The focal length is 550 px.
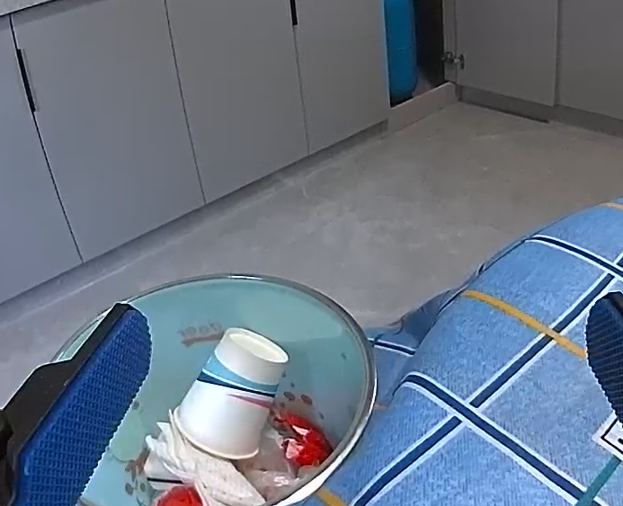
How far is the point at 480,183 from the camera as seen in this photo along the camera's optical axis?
1650 millimetres

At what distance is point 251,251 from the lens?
1.50 meters

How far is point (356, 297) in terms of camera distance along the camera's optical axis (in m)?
1.30

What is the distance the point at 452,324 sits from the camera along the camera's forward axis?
1.082 feet

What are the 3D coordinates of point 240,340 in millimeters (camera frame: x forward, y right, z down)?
(409, -53, 66)

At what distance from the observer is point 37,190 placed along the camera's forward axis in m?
1.21

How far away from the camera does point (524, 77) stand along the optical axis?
191.0cm

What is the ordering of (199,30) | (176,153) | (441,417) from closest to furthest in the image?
(441,417)
(199,30)
(176,153)

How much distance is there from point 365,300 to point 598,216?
2.984ft

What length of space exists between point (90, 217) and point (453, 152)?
3.900 ft

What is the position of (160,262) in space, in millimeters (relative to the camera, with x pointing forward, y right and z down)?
(1495, -414, 36)

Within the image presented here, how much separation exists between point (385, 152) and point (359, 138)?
0.445ft

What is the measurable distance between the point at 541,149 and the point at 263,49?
1000 millimetres

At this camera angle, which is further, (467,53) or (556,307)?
(467,53)

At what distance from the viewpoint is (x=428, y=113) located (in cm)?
212.2

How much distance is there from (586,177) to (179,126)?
1233 millimetres

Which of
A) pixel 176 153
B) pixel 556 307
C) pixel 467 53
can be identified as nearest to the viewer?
pixel 556 307

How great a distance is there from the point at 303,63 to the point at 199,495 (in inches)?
56.45

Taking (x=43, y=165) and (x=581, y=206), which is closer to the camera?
(x=43, y=165)

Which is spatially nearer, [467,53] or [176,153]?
[176,153]

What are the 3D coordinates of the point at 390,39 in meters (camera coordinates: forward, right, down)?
(1.927, 0.288, -0.785)

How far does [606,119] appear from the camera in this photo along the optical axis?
1.75 meters

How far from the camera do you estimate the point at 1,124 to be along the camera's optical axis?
1088 mm
